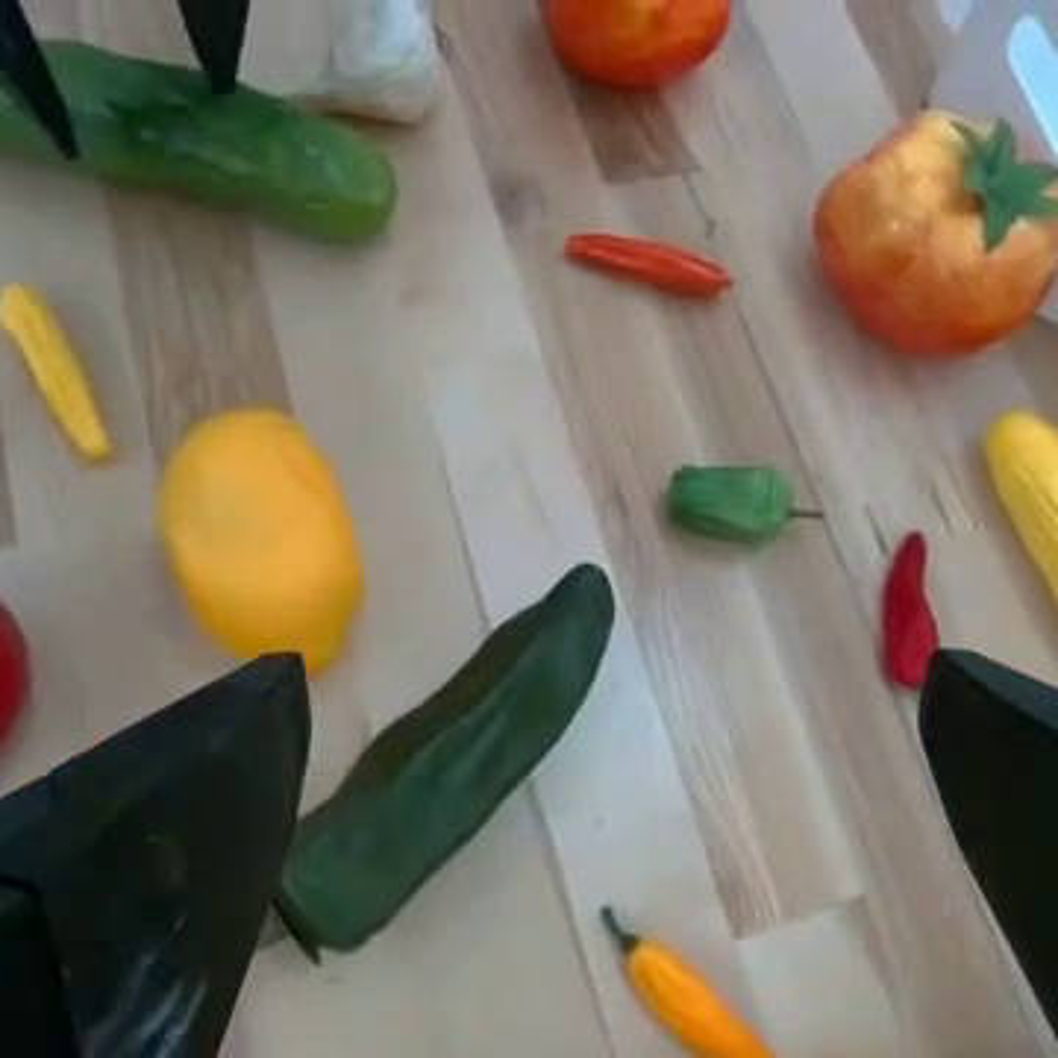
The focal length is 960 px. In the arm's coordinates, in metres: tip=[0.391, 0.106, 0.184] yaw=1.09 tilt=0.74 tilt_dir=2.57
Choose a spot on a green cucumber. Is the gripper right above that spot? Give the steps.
Green cucumber: at (239, 151)
Where the gripper would land: (515, 826)
Error right in the image ≈ -0.094 m
Error up in the image ≈ 0.207 m
Image right, in the arm's axes = (cos(yaw), sin(yaw)) = (cos(1.09), sin(1.09)) = (0.462, 0.887)
Image up, in the arm's axes = (-sin(yaw), cos(yaw)) = (-0.887, 0.462)
Move = error right · image right + error up · image up = -0.094 · (0.462, 0.887) + 0.207 · (-0.887, 0.462) = (-0.227, 0.012) m
Target = tip + move = (0.391, 0.106) + (-0.227, 0.012) = (0.164, 0.118) m
Distance to move = √((-0.227)² + 0.012²) = 0.227 m
Lined up (within 0.02 m)? 0.227 ≥ 0.02, so no
